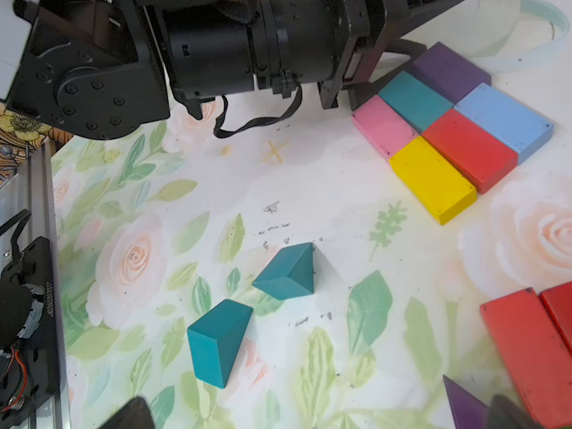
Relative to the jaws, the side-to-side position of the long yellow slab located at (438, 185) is 82mm to the right.
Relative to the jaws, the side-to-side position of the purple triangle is 72mm to the right.
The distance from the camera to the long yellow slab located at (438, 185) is 241mm.
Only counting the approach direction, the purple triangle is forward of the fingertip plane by 47mm.
